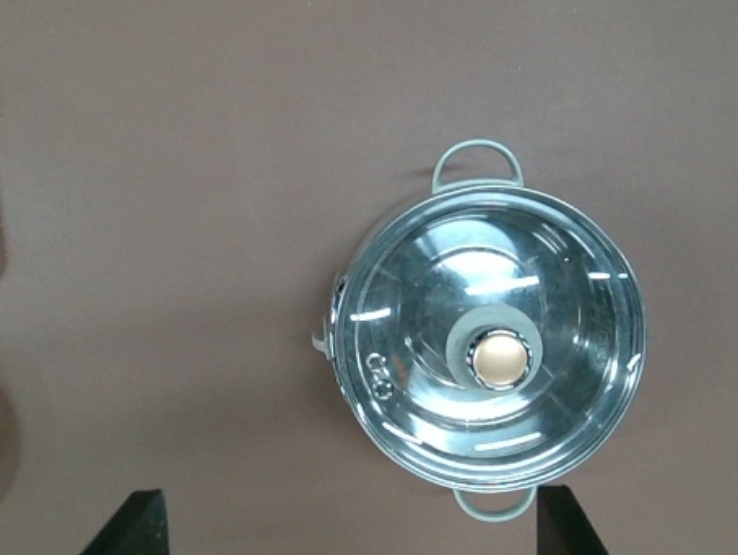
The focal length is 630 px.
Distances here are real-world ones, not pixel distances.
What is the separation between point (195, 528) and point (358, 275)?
0.329 metres

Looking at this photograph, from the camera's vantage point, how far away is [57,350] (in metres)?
0.639

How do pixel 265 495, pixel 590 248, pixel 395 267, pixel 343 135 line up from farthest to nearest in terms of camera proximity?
pixel 265 495 > pixel 343 135 > pixel 395 267 > pixel 590 248

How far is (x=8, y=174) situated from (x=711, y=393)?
724 millimetres

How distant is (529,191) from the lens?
477 millimetres

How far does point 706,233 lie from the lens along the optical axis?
0.594 metres

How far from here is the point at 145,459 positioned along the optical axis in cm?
64.6

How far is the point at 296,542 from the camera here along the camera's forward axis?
64.6 cm

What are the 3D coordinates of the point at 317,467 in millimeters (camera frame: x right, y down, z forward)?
(-51, 191, 638)

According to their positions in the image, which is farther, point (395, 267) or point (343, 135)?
point (343, 135)

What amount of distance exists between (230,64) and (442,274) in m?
0.285

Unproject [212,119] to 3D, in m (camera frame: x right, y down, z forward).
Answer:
(-0.150, -0.152, 0.608)

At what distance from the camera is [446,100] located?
595 mm

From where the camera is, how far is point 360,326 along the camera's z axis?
539 mm

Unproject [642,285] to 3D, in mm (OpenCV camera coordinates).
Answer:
(268, 8, 604)

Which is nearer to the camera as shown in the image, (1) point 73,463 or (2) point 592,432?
(2) point 592,432

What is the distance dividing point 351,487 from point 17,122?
486mm

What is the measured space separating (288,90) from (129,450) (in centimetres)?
39.2

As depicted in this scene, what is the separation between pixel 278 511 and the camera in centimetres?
64.4

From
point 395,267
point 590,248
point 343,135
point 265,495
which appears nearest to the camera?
point 590,248

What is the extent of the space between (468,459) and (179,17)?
484mm

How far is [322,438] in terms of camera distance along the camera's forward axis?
63.5 cm
